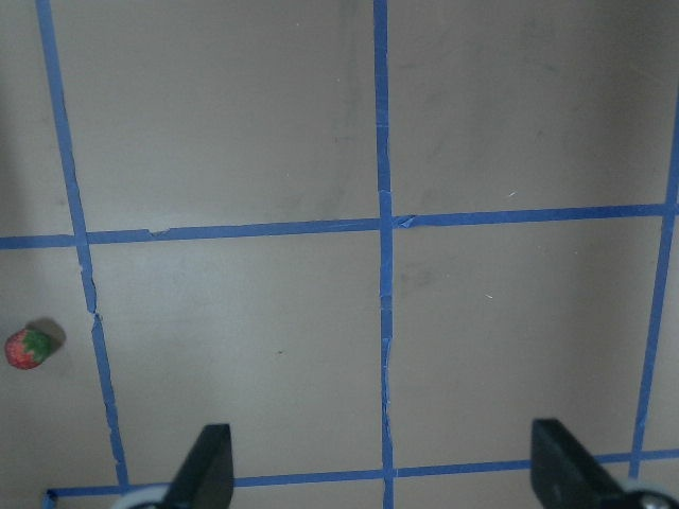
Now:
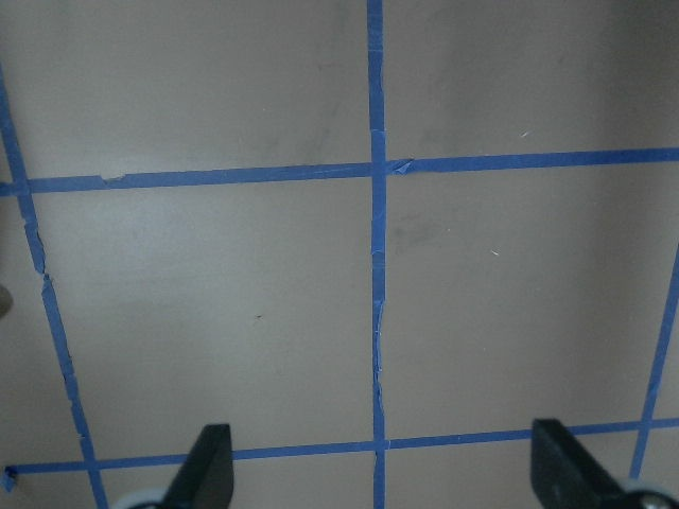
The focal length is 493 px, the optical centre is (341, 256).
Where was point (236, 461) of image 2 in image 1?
[254, 486]
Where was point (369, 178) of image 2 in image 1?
[378, 231]
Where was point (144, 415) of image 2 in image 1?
[175, 442]
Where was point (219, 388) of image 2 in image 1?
[243, 418]
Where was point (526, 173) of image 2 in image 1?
[515, 227]
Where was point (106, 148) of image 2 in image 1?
[154, 207]
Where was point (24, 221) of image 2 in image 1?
[81, 267]
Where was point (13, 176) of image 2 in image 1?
[74, 229]
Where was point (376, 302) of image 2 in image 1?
[384, 340]
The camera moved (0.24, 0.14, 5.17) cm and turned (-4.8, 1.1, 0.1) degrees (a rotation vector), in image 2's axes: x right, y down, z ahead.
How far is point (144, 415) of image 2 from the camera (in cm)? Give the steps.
In image 1: (175, 442)
Lens distortion: small
With the camera's turn undone = (175, 442) rotated by (4.8, -1.1, -0.1) degrees = (169, 397)
Disparity in x = 169 - 144 = 25 px
Pixels from centre = 169 - 341 = -172 px
Depth = (focal length · move right - pixels from centre · move ahead) / disparity = (493 · 0.24 - (-172) · 5.17) / 25 = (118.32 - (-889.24)) / 25 = 1007.56 / 25 = 40.3 cm
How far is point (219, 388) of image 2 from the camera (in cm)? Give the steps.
In image 1: (243, 418)
Lens distortion: small
With the camera's turn undone = (243, 418) rotated by (4.8, -1.1, -0.1) degrees = (236, 374)
Disparity in x = 236 - 219 = 17 px
Pixels from centre = 236 - 341 = -105 px
Depth = (focal length · move right - pixels from centre · move ahead) / disparity = (493 · 0.24 - (-105) · 5.17) / 17 = (118.32 - (-542.85)) / 17 = 661.17 / 17 = 38.9 cm
